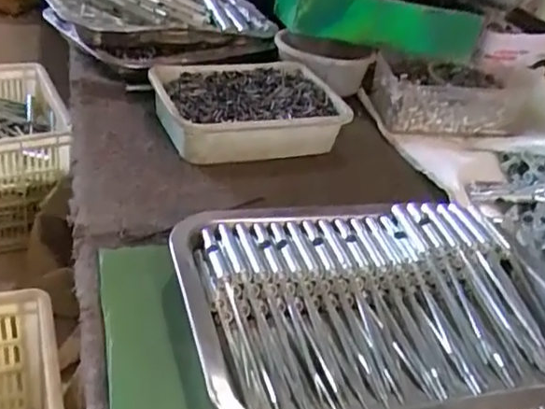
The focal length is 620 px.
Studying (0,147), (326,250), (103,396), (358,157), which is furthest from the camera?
(0,147)

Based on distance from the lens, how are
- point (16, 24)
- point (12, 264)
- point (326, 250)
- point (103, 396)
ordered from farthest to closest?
point (16, 24), point (12, 264), point (326, 250), point (103, 396)

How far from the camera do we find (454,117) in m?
0.655

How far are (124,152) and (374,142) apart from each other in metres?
0.238

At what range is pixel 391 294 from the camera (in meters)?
0.438

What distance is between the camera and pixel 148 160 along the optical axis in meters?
0.524

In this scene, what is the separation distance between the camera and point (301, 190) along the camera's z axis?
0.567m

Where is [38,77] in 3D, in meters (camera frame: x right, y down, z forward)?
(-0.483, -0.263, 1.257)

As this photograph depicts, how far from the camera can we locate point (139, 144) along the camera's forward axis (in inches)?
21.17

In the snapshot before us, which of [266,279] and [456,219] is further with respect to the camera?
[456,219]

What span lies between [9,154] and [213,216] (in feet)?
2.624

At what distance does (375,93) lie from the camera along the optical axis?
0.707 metres

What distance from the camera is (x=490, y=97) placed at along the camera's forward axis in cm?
65.3

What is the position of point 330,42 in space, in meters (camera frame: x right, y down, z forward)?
(0.068, -0.189, 0.723)

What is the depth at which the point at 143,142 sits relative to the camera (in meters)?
0.546

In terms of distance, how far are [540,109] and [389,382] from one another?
0.421m

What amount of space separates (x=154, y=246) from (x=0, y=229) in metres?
0.805

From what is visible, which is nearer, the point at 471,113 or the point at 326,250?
the point at 326,250

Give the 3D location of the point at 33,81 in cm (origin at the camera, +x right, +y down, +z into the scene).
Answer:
(-48.8, -25.0, 123.9)

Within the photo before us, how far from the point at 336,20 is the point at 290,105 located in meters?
0.169

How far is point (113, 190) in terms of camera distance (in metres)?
0.477

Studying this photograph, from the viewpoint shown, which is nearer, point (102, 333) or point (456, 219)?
point (102, 333)

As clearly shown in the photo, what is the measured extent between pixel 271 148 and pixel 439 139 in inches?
8.03
